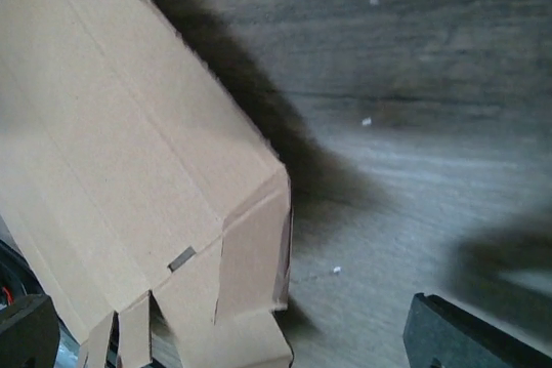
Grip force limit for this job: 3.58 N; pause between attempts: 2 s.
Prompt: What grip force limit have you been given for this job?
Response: 3.58 N

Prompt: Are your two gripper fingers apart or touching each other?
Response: Apart

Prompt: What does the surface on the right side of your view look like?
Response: Greyish, wood-grained surface

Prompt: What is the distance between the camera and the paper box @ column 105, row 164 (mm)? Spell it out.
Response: Two hundred one millimetres

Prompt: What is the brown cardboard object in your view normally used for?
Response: Packing or holding items

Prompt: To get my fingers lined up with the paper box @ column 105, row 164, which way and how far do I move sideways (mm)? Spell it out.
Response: Sixty-three millimetres to the left

